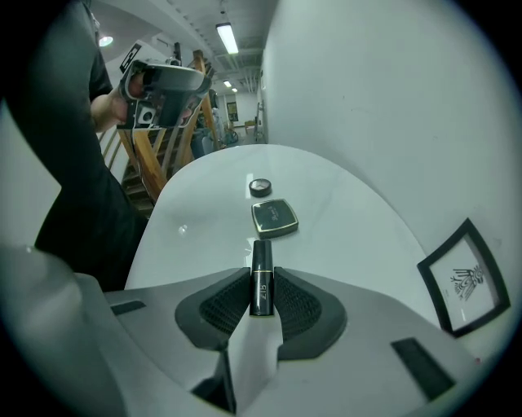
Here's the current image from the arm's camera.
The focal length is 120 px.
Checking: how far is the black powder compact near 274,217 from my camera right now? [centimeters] 18.9 centimeters
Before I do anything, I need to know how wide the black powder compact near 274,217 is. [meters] 0.066 meters
